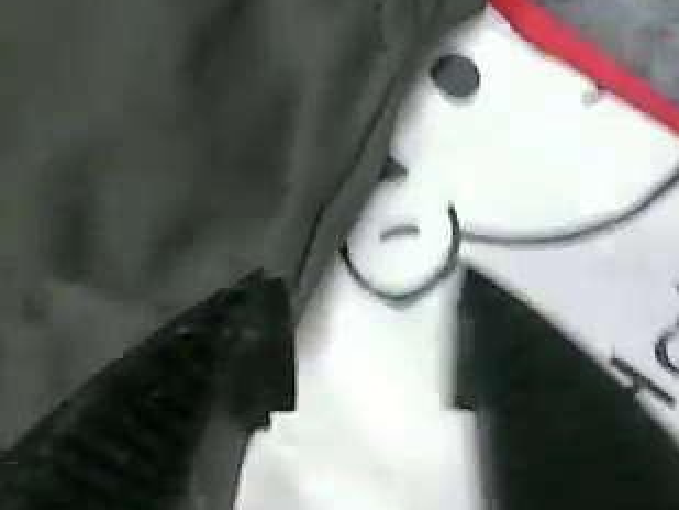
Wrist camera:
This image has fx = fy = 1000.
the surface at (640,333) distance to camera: 22 cm
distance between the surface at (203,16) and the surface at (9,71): 4 cm
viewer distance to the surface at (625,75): 23 cm
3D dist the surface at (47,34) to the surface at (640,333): 14 cm
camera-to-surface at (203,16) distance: 22 cm
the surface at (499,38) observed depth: 21 cm
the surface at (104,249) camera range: 22 cm
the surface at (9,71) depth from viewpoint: 21 cm
